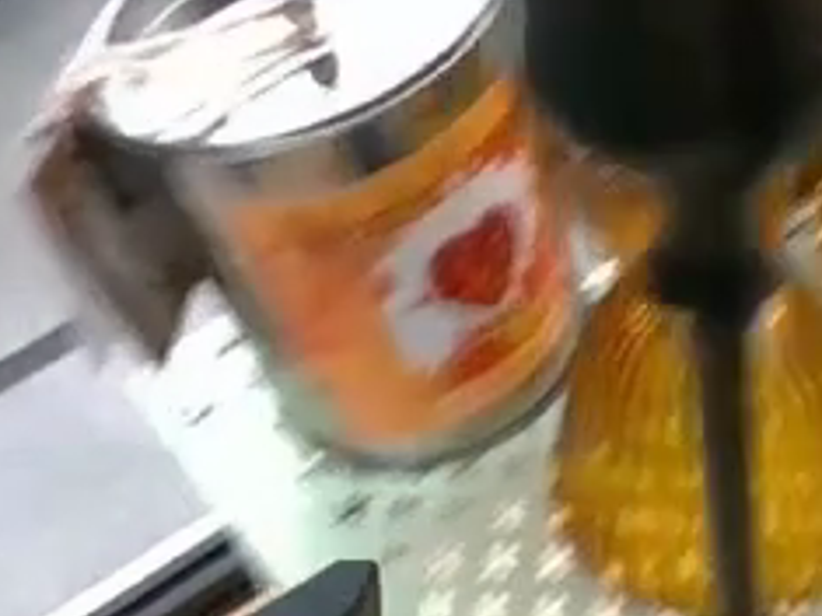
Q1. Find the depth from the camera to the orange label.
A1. 20.4 centimeters

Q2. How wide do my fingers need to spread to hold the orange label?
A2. 6.0 centimeters

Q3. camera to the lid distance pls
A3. 20.6 centimeters

